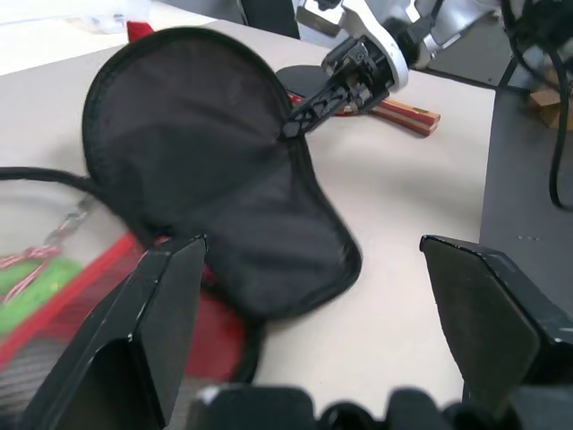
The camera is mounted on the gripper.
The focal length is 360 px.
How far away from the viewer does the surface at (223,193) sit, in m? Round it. 0.32 m
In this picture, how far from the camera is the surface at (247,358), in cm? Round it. 22 cm
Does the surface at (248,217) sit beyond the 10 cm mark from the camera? Yes
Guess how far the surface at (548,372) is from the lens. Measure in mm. 60 mm
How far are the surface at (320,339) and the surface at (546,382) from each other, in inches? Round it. 8 in
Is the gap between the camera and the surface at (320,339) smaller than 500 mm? Yes
